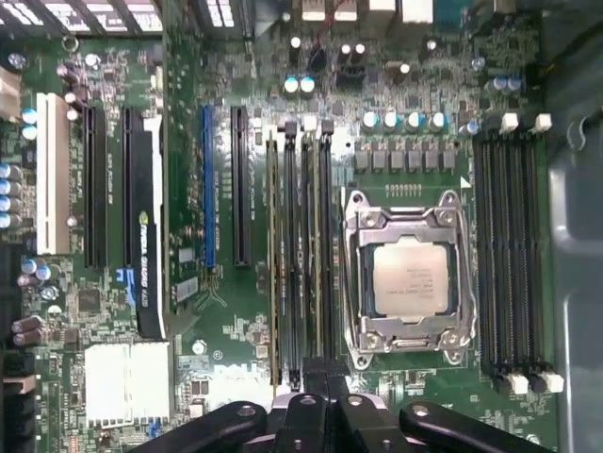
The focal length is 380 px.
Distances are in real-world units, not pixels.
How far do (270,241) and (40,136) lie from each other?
5.34 inches

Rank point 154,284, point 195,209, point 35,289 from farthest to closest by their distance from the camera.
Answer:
point 35,289, point 195,209, point 154,284

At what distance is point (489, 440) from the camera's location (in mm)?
91

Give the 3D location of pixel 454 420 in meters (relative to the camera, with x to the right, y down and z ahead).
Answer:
(0.042, 0.051, 0.101)

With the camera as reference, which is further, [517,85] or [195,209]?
[517,85]

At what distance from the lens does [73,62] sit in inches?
8.40

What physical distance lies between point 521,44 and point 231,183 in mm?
199

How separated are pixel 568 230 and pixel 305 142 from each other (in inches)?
6.47

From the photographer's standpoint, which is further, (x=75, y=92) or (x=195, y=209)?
(x=75, y=92)

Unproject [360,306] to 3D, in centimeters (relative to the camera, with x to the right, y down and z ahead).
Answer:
(3.5, 4.2, 21.4)

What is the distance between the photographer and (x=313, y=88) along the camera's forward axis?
214 mm

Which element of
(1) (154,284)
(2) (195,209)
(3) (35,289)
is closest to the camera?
(1) (154,284)

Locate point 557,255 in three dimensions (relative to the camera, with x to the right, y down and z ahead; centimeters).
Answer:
(15.5, 1.4, 22.3)

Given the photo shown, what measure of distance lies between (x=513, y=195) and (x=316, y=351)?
0.489ft

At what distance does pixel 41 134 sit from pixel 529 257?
28.5 cm

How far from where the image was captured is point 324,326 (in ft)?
0.704

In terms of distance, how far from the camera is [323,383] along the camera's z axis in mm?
134

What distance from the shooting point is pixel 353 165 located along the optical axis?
21.9 cm

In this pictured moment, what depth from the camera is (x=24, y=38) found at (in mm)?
212

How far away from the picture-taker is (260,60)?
0.721 feet

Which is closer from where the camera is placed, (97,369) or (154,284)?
(154,284)

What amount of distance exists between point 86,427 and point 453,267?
0.750 feet

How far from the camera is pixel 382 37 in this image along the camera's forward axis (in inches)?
8.69
